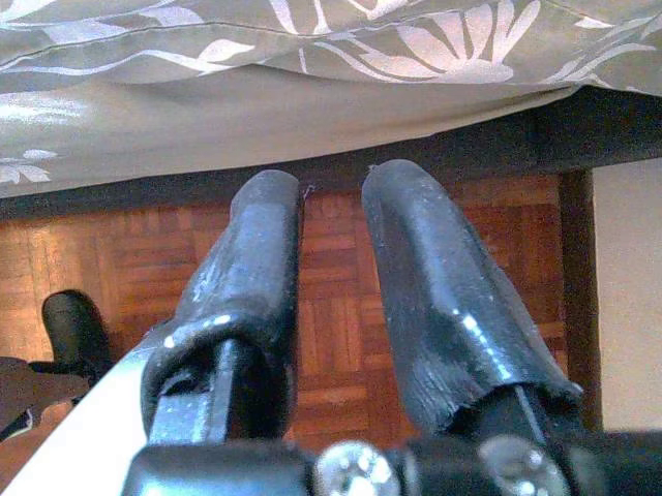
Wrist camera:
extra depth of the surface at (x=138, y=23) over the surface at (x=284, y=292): 94 mm
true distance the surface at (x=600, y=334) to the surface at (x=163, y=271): 752 mm
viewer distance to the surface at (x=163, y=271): 665 mm
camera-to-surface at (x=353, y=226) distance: 704 mm
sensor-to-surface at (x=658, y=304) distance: 599 mm
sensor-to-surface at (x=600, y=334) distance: 718 mm
